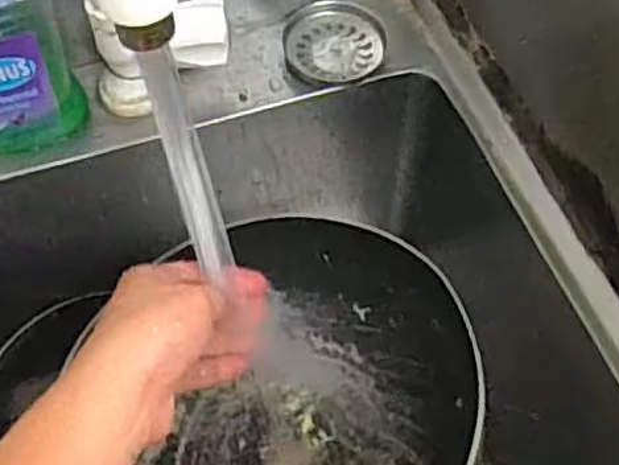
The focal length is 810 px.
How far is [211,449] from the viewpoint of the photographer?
0.57 meters

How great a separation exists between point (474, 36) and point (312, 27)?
0.400ft

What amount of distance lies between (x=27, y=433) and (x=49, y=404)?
16mm

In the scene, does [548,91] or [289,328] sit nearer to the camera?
[548,91]

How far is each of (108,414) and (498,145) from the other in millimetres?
332

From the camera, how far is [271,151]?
24.87 inches

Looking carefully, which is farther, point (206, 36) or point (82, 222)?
point (82, 222)

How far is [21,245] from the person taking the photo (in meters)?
0.64

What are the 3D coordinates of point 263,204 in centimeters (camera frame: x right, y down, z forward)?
(-3.9, -2.4, 67.4)

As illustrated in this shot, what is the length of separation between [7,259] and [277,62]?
0.26m

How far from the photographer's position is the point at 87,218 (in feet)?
2.20

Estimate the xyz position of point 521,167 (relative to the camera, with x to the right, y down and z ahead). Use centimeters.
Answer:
(14.4, -4.5, 54.8)

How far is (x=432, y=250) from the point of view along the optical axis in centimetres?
68.5

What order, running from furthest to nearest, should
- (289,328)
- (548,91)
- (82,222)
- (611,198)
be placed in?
1. (82,222)
2. (289,328)
3. (548,91)
4. (611,198)

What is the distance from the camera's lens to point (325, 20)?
61.1 centimetres

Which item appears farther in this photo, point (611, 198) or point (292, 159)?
point (292, 159)

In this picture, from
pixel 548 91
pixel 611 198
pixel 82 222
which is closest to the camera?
pixel 611 198

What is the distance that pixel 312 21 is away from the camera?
0.61 m

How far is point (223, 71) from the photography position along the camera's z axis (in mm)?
594

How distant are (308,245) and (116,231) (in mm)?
194

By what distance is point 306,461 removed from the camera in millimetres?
553

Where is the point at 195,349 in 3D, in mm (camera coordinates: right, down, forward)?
(-56, 57, 400)

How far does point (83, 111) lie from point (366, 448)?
0.30 metres
